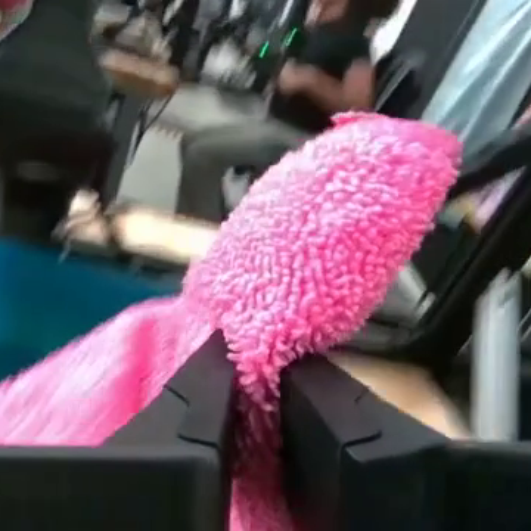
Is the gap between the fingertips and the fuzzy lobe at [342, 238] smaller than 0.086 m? yes
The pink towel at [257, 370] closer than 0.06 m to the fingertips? yes
